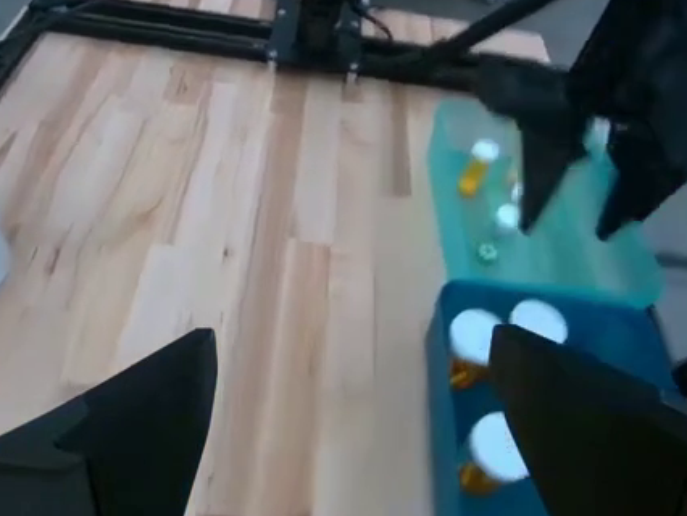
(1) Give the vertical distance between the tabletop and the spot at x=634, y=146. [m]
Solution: Its height is 0.228m.
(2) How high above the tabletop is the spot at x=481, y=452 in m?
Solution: It's 0.070m up.
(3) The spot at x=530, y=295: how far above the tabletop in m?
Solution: Its height is 0.067m.
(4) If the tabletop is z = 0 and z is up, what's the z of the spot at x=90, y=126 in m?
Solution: Its height is 0.000m.
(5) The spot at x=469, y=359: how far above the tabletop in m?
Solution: Its height is 0.067m.
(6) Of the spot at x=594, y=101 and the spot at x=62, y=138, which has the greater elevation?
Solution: The spot at x=594, y=101 is higher.
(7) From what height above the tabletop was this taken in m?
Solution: It's 0.420m up.
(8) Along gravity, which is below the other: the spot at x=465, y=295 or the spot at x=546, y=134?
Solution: The spot at x=465, y=295 is lower.
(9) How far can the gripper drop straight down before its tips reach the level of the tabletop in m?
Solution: I'd estimate 0.323m.
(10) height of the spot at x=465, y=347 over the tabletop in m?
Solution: It's 0.069m up.
